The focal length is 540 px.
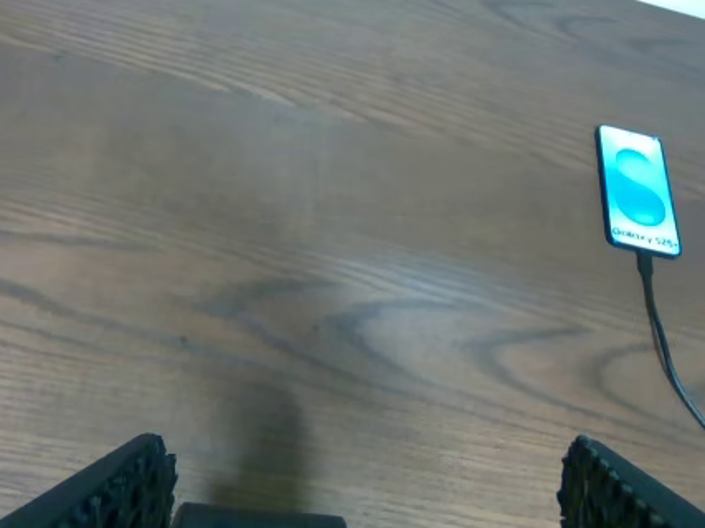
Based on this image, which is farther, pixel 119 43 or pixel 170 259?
pixel 119 43

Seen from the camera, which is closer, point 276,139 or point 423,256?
point 423,256

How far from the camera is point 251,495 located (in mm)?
344

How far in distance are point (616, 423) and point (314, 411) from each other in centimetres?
23.8

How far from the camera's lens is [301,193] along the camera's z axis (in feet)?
1.519

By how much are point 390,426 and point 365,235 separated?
0.524ft

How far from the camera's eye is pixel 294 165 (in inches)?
18.79

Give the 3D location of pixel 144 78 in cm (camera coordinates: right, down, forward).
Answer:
(-18.9, -16.9, 49.6)

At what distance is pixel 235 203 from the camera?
447 millimetres

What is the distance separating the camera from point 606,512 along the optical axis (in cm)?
7.7

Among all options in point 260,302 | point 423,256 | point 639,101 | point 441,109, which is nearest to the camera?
point 260,302

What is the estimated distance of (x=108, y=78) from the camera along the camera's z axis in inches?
19.28

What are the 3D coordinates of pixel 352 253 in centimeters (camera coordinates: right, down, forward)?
(0.0, -0.9, 44.3)

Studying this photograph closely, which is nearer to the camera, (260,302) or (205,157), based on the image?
(260,302)

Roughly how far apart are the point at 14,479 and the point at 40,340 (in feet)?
0.291

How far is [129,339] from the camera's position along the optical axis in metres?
0.378

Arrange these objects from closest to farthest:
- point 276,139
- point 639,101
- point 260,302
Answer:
point 260,302 < point 276,139 < point 639,101

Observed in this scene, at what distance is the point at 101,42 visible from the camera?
51.0 centimetres

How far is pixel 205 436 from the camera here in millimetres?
356

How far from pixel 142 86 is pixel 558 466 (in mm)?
472

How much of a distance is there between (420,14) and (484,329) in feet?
1.272

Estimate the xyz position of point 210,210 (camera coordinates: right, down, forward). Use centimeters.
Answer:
(-11.4, -4.3, 44.0)

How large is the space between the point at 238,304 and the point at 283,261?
0.050 metres
